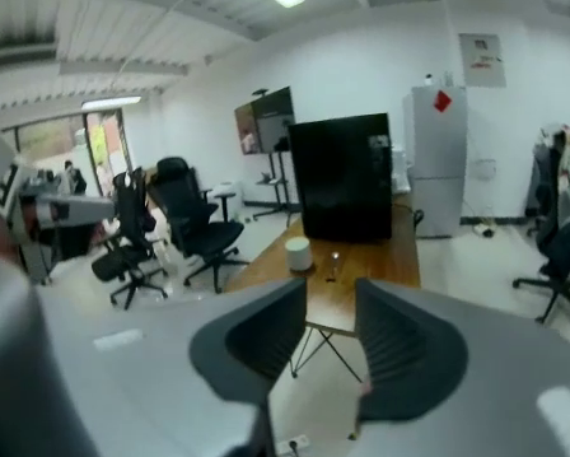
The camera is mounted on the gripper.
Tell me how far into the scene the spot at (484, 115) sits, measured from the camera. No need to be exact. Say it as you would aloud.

One hundred two centimetres.

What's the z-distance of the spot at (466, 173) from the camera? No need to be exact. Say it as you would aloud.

One hundred thirty-nine centimetres.

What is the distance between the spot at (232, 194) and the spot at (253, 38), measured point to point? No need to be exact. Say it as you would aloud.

Two hundred thirty-nine centimetres.

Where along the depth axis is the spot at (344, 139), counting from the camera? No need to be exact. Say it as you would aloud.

Fifty-seven centimetres.

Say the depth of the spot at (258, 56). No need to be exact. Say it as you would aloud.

Two hundred eighteen centimetres.

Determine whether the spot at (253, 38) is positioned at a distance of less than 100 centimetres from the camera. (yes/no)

No.

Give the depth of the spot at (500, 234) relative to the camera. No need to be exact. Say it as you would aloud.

One hundred twenty-seven centimetres.

